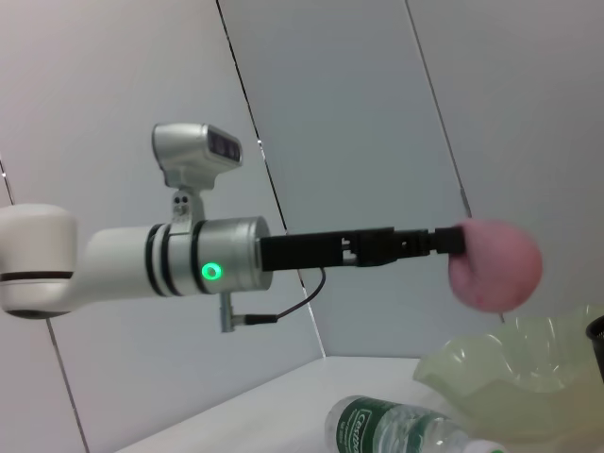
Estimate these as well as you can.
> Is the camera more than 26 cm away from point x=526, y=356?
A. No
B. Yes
B. Yes
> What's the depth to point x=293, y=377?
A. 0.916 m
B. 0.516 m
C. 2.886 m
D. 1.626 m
A. 0.916 m
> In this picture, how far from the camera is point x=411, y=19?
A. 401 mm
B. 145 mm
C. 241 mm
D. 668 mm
D. 668 mm
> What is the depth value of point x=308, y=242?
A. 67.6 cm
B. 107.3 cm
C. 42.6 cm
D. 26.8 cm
C. 42.6 cm
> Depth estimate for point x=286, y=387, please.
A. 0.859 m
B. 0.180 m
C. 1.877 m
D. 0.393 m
A. 0.859 m
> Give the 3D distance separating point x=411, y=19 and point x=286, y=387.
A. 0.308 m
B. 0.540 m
B. 0.540 m
